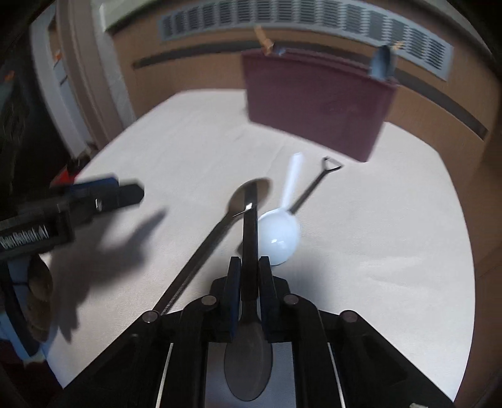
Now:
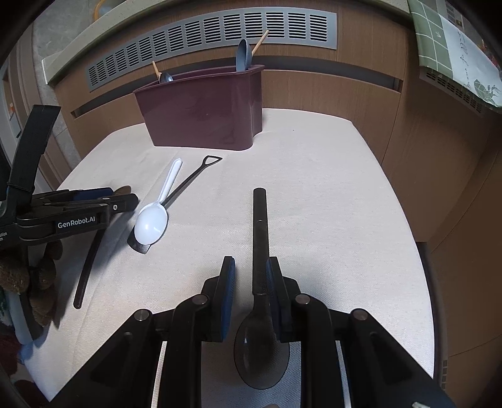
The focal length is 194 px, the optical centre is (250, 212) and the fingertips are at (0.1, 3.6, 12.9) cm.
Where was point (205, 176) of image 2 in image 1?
[329, 184]
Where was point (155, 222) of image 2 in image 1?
[284, 237]
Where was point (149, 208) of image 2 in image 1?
[274, 216]
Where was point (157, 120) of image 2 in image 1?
[263, 95]
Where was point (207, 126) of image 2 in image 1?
[324, 120]
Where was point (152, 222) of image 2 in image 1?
[279, 237]
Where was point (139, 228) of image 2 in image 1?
[263, 240]
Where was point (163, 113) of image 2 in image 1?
[273, 90]
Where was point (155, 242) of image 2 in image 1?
[284, 262]
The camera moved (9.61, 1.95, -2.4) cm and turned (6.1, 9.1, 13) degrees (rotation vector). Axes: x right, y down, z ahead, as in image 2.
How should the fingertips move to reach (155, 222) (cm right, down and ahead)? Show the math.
Match in image 1: (284, 237)
Lens distortion: too large to triangulate
Depth ~ 16.2 cm
Right of the camera ~ -8.6 cm
Down from the camera ~ 0.9 cm
From the fingertips = (right, down, depth) - fingertips = (-8.6, 0.9, 16.2) - (0.1, 3.6, 12.9) = (-8.7, -2.7, 3.3) cm
Would closing now pinch that exact spot? no
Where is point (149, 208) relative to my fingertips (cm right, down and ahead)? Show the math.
Match in image 1: (274, 216)
Lens distortion: too large to triangulate
Depth ~ 17.0 cm
Right of the camera ~ -9.8 cm
Down from the camera ~ -0.4 cm
From the fingertips = (right, down, depth) - fingertips = (-9.8, -0.4, 17.0) - (0.1, 3.6, 12.9) = (-9.9, -4.0, 4.1) cm
Would closing now pinch that exact spot? no
